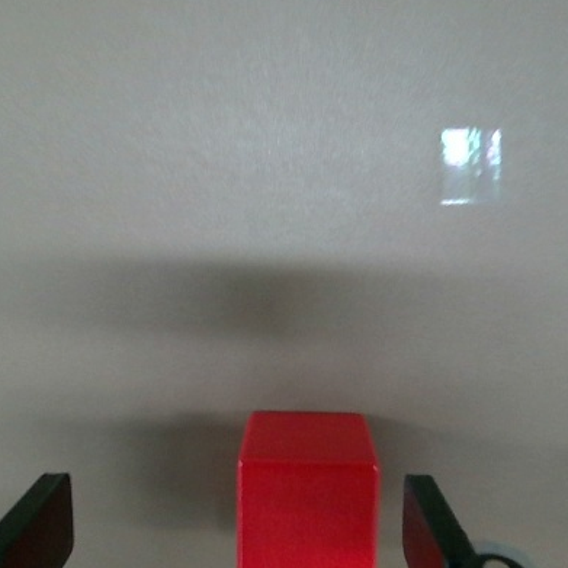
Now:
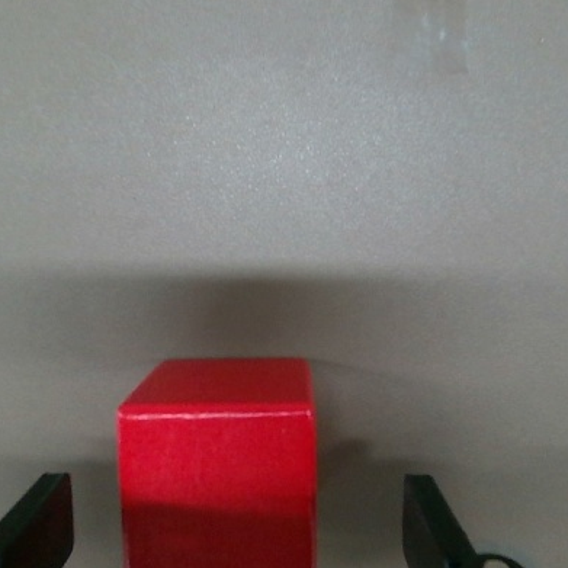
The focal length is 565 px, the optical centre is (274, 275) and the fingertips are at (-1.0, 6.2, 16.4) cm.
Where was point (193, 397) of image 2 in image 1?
[291, 447]
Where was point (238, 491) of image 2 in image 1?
[323, 521]
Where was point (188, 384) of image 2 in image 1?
[282, 438]
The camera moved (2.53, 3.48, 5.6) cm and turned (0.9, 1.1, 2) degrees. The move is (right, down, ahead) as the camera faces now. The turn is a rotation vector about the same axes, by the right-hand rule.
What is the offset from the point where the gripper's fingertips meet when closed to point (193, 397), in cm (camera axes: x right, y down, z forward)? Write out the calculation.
Match in image 1: (291, 447)
Lens distortion: small
Corrected for the turn = (291, 447) rotated by (-0.9, -1.1, -2) degrees = (286, 456)
Shift in x = 286 - 193 = 93 px
Pixels from centre = 286 - 274 = 12 px
Depth = (focal length · move right - pixels from centre · move ahead) / shift = (565 · 2.53 - 12 · 5.6) / 93 = (1429.45 - 67.2) / 93 = 1362.25 / 93 = 14.6 cm
Right of the camera = (x - centre x) · depth / focal length = (193 - 274) · 14.6 / 565 = -2.1 cm
Down from the camera = (y - centre y) · depth / focal length = (397 - 275) · 14.6 / 565 = 3.2 cm
From the fingertips = (right, down, depth) - fingertips = (-2.1, 3.2, 14.6) - (-1.0, 6.2, 16.4) = (-1.1, -3.0, -1.8) cm
Between the fingers? no
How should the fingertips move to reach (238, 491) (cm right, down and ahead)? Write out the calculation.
Match in image 1: (323, 521)
Lens distortion: small
Corrected for the turn = (323, 521) rotated by (-0.9, -1.1, -2) degrees = (321, 530)
Shift in x = 321 - 238 = 83 px
Pixels from centre = 321 - 274 = 47 px
Depth = (focal length · move right - pixels from centre · move ahead) / shift = (565 · 2.53 - 47 · 5.6) / 83 = (1429.45 - 263.2) / 83 = 1166.25 / 83 = 14.1 cm
Right of the camera = (x - centre x) · depth / focal length = (238 - 274) · 14.1 / 565 = -0.9 cm
Down from the camera = (y - centre y) · depth / focal length = (491 - 275) · 14.1 / 565 = 5.4 cm
From the fingertips = (right, down, depth) - fingertips = (-0.9, 5.4, 14.1) - (-1.0, 6.2, 16.4) = (0.1, -0.8, -2.3) cm
Between the fingers? yes
